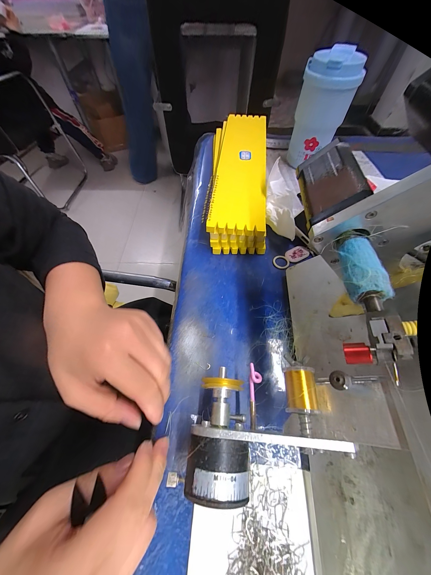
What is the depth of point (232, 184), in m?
0.348
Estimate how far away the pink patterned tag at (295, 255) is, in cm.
30.9
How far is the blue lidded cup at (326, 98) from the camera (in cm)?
36.7
